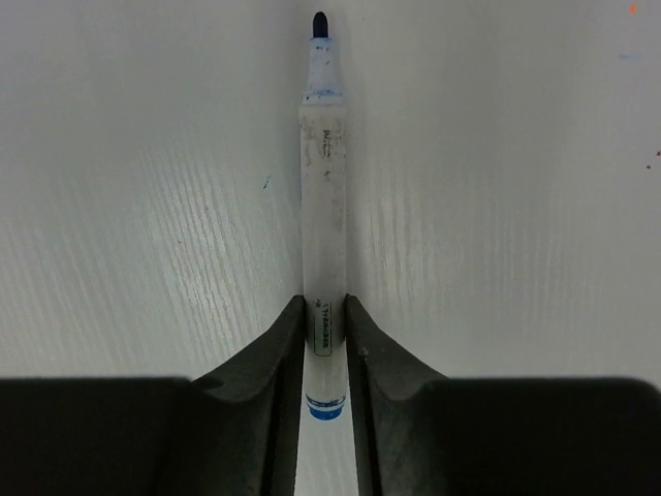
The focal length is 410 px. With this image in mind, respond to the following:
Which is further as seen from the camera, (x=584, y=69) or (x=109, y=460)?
(x=584, y=69)

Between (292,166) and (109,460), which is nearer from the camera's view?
(109,460)

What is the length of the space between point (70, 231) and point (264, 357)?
0.323ft

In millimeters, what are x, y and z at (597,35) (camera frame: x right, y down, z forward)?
(88, -70, 131)

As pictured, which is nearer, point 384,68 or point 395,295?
point 384,68

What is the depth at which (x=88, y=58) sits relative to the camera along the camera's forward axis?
0.127 metres

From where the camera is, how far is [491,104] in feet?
0.447

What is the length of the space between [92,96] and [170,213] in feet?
0.146

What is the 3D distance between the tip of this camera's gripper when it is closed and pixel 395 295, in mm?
28

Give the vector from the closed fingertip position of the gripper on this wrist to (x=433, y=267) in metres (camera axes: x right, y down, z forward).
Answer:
(0.041, -0.014, 0.003)

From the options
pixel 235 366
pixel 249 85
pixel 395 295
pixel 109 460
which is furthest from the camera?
pixel 395 295

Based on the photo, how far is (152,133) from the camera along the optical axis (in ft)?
0.440

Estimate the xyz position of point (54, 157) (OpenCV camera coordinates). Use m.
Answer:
(-0.093, -0.031, 0.135)

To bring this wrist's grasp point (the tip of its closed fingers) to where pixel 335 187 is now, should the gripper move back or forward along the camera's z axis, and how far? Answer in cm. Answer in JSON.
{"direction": "back", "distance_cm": 1.9}

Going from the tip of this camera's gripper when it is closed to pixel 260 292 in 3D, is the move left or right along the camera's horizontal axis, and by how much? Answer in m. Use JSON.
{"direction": "left", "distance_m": 0.024}

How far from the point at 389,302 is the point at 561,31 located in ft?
0.355

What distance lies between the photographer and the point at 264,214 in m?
0.144

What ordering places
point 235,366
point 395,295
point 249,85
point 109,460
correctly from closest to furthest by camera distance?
point 109,460 → point 235,366 → point 249,85 → point 395,295

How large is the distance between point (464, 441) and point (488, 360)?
147 millimetres

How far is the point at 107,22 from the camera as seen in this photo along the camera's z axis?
124 millimetres

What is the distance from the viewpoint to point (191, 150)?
13.6 centimetres

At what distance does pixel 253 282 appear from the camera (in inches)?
5.93

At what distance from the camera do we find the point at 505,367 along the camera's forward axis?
0.166 meters

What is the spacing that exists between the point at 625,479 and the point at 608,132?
0.147m

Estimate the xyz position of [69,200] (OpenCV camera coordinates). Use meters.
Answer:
(-0.090, -0.017, 0.139)

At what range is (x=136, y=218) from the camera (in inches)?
5.59

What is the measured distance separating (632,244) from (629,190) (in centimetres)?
2.1
